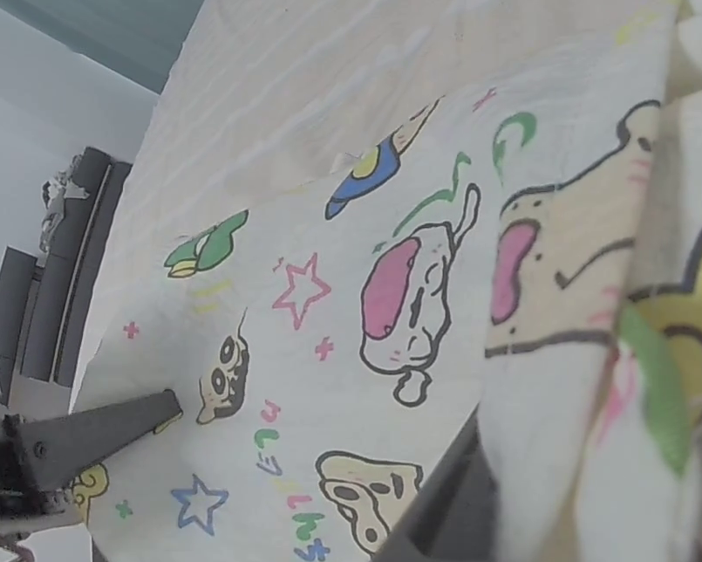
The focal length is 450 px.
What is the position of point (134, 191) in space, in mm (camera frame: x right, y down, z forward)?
(-482, -169, 1007)

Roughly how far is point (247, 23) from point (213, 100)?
0.469 feet

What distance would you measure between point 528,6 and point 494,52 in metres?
0.03

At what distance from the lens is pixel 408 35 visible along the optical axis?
0.833 feet

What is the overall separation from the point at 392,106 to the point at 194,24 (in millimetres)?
1372

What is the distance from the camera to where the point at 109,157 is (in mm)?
2466

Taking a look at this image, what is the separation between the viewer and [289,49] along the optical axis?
43.2 cm

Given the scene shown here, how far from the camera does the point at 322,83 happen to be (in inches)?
13.19

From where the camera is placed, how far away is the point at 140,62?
2292 mm

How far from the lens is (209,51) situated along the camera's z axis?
2.789 ft

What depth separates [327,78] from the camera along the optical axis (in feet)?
1.08

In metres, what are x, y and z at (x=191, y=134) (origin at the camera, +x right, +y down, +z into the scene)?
(-0.248, -0.203, 0.679)

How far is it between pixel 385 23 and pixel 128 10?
2238mm

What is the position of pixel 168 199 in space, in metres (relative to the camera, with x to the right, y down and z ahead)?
(-0.264, -0.103, 0.663)

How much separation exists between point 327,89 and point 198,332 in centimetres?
20.6

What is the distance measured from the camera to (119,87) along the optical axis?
8.069 feet

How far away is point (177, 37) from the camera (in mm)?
2052
